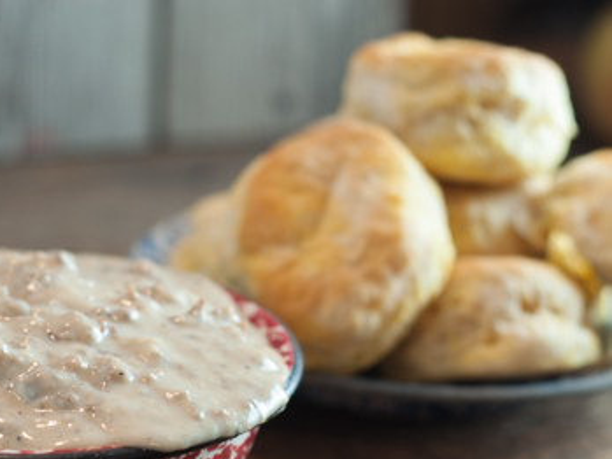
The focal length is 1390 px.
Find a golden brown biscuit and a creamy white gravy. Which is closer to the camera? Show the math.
Golden brown biscuit: pixel (342, 240), depth ≈ 42.1 cm
Creamy white gravy: pixel (23, 353), depth ≈ 32.9 cm
Depths: 32.9 < 42.1
Answer: creamy white gravy
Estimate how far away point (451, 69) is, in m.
0.46
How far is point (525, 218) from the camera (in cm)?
46.7
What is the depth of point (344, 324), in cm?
40.8
